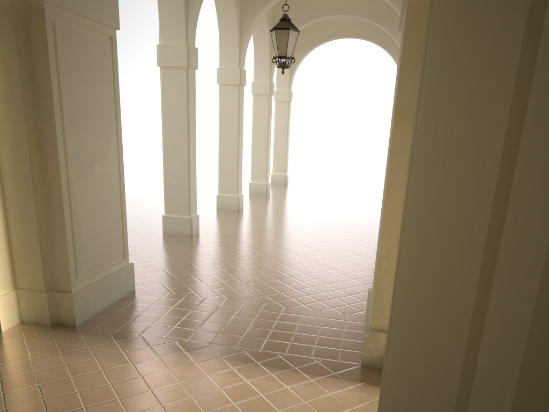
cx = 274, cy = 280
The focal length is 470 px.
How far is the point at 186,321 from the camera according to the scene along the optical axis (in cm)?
614

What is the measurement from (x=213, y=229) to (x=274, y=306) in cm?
534

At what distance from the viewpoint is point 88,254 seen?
19.7ft

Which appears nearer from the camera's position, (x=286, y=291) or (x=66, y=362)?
(x=66, y=362)

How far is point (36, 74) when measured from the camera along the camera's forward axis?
503 centimetres

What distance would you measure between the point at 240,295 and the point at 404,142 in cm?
357

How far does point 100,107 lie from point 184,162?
444cm

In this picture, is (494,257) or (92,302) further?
(92,302)

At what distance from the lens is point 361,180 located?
2481 centimetres

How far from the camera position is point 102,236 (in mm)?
6271

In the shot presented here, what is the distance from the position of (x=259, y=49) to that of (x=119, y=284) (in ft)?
41.5

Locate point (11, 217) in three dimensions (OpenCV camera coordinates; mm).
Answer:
(-3084, -743, 5506)

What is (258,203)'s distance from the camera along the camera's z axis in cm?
1584

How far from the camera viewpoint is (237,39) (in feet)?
42.3

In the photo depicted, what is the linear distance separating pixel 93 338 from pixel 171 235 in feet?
18.0

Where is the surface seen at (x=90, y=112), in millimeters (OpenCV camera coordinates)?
(-2248, -2055, 5747)

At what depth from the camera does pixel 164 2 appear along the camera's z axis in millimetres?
9373

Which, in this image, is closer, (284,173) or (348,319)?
(348,319)

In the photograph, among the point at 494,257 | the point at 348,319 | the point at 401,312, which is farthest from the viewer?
the point at 348,319

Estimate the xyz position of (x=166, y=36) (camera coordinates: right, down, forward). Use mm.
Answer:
(-2219, -5013, 9645)

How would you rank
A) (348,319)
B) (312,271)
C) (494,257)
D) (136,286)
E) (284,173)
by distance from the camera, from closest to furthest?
(494,257)
(348,319)
(136,286)
(312,271)
(284,173)

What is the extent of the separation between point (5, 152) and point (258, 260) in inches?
189

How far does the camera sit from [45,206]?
5480 millimetres
